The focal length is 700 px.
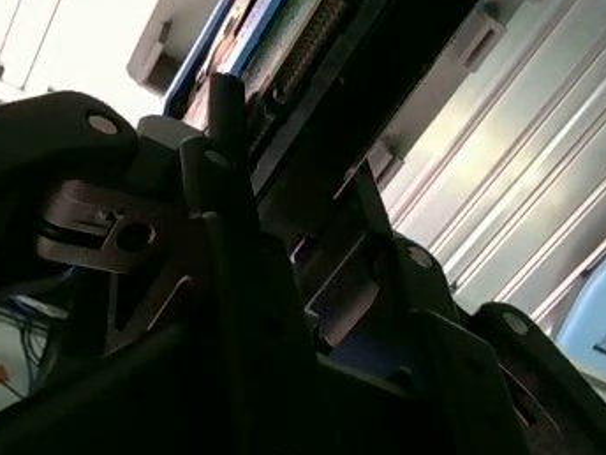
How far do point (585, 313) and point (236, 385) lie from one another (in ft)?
1.77

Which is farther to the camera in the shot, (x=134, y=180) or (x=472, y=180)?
(x=472, y=180)

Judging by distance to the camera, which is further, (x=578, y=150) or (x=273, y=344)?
(x=578, y=150)

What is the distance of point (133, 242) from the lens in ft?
0.35

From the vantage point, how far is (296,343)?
0.282 feet

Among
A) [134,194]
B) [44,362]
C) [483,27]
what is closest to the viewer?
[134,194]

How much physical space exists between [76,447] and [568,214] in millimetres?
549

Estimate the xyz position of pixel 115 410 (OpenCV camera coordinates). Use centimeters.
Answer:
(-2.0, 1.9, 7.2)

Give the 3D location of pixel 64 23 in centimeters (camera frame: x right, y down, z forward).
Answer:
(-16.2, -13.8, 45.3)

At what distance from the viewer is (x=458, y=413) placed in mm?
90

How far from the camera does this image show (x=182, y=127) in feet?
0.43

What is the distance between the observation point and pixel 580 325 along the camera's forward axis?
57.1 cm

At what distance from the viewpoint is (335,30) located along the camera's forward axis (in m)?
0.13

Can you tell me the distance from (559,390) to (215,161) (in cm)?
6.6

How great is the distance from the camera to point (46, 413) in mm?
68

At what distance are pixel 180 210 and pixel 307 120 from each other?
0.114ft

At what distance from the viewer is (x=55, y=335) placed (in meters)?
1.38

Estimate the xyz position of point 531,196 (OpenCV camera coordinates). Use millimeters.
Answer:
(173, -24, 555)

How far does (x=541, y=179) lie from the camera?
54.7cm

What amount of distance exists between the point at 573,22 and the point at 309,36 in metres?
0.40

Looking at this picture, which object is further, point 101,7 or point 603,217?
point 603,217

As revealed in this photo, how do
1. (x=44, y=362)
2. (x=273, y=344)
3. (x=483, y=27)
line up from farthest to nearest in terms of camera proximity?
(x=44, y=362) → (x=483, y=27) → (x=273, y=344)

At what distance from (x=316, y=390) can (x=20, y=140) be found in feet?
0.17
